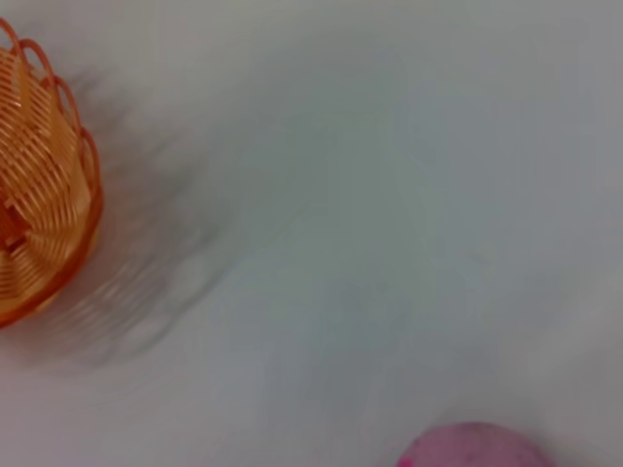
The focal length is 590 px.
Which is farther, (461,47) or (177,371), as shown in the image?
(461,47)

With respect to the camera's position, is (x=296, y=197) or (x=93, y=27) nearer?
(x=296, y=197)

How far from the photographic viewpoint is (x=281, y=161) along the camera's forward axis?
0.290 metres

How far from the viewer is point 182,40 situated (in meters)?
0.334

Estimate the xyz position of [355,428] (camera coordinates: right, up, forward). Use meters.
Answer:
(0.015, -0.075, 0.229)

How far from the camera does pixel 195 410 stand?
0.238m

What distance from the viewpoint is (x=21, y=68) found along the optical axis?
283 mm

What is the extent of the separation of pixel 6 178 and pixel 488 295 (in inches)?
9.12

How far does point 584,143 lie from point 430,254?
0.306 feet

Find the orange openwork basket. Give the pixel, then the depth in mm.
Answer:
[39, 195], 279 mm

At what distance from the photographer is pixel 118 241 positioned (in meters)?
0.277

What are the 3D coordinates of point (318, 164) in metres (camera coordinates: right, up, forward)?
(0.000, 0.034, 0.287)

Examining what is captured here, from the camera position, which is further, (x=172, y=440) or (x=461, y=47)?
(x=461, y=47)

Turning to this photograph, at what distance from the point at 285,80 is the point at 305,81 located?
1.1 cm

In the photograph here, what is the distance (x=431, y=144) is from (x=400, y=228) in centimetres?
4.9

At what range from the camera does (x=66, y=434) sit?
9.37 inches

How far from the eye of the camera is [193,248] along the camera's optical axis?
10.73 inches

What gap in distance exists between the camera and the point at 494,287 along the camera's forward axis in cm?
25.1

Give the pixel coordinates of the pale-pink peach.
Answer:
(477,449)
